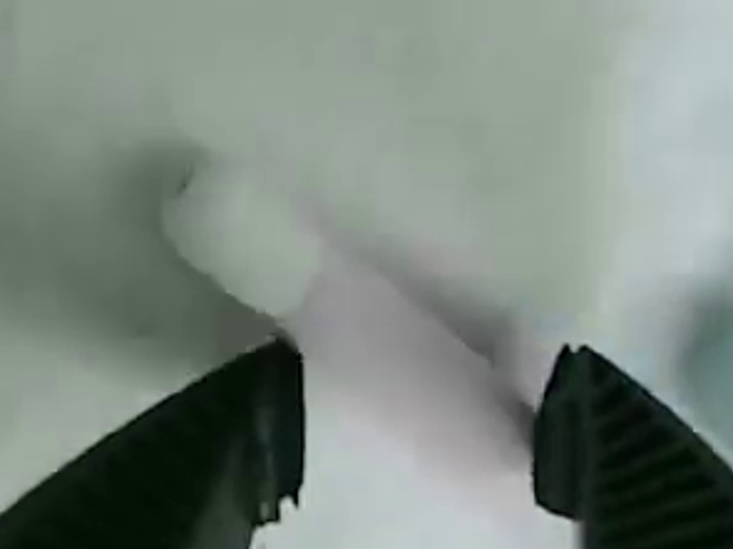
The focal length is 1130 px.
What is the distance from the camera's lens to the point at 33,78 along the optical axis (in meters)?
0.12

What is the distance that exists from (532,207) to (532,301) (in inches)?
0.51

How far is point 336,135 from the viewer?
0.13 metres

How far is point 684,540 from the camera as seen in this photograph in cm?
10.2

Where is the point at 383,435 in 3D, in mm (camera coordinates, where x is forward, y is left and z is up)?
(146, -2, -20)

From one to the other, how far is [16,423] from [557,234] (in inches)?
2.68

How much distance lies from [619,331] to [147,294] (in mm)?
61

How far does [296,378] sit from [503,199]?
0.03 metres

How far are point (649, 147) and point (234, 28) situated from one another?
53 mm

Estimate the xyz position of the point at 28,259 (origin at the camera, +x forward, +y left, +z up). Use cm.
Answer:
(12.3, 3.7, 0.2)

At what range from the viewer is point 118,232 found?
0.411 feet

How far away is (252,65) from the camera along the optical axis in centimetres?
12.1

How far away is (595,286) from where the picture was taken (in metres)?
0.14

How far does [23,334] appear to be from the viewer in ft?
0.41

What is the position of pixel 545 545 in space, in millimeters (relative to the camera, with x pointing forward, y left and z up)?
(159, -24, -37)

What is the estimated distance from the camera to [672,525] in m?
0.10

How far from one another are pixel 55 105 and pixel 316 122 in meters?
0.03

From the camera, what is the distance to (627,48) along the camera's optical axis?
13.2 centimetres
